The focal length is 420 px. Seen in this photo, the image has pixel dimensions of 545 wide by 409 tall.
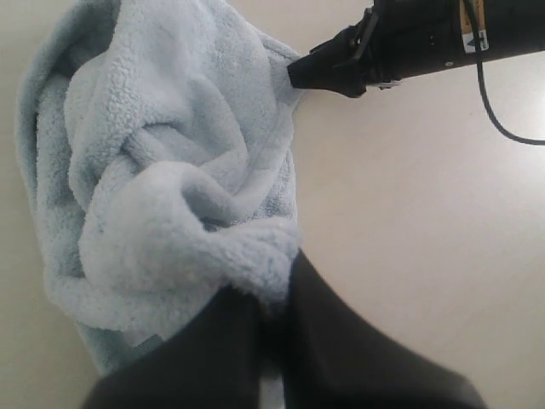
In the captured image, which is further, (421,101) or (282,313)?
(421,101)

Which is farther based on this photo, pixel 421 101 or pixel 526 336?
pixel 421 101

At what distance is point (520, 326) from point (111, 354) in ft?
1.033

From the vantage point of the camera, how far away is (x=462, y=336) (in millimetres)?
332

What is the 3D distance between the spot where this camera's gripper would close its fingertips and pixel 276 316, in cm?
2.2

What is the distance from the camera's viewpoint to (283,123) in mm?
362

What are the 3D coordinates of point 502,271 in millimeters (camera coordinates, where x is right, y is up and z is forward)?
(201, -74, 369)

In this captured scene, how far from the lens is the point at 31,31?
0.372 m

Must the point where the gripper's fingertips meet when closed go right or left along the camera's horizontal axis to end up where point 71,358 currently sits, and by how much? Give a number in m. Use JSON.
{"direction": "left", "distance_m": 0.127}

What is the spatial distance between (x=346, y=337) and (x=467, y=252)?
1.114ft

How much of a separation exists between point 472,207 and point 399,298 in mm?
125

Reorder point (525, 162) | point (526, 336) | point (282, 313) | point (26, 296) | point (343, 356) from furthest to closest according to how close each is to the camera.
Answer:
point (525, 162) > point (526, 336) > point (26, 296) > point (282, 313) > point (343, 356)

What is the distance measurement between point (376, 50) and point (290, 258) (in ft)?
0.708

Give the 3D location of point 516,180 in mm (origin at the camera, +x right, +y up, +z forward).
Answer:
(244, 6, 423)

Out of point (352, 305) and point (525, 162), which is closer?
point (352, 305)

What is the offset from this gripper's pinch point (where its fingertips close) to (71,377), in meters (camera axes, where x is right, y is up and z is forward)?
(-0.124, -0.085, 0.140)

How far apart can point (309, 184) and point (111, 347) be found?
19.7cm

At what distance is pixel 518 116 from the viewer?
467mm

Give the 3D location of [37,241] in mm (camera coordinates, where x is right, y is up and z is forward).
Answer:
(-162, -39, 293)

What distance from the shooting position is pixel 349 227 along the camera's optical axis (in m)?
0.354

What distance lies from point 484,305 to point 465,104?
0.217 meters

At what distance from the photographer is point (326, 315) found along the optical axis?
0.080 meters

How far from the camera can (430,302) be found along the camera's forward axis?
0.339 metres

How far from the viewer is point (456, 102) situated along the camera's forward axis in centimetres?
45.4

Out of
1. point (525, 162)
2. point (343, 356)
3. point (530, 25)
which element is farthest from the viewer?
point (525, 162)

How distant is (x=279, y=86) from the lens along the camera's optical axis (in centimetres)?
37.2

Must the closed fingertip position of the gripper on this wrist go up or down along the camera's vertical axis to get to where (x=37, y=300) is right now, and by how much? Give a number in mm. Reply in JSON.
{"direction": "down", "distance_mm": 43}
